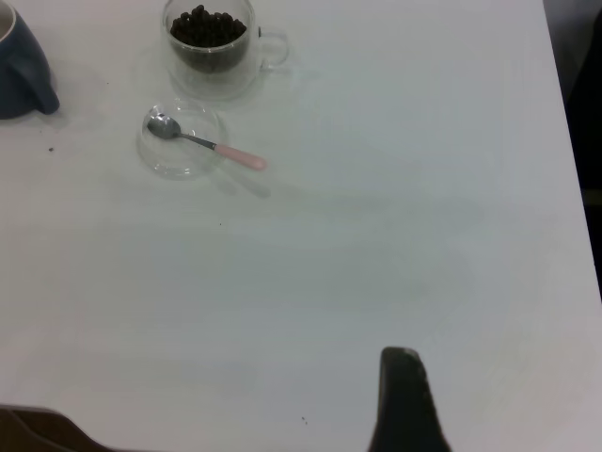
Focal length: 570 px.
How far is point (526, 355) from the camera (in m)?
0.47
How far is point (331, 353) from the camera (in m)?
0.47
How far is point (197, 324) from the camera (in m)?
0.48
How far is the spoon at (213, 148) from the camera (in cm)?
58.4
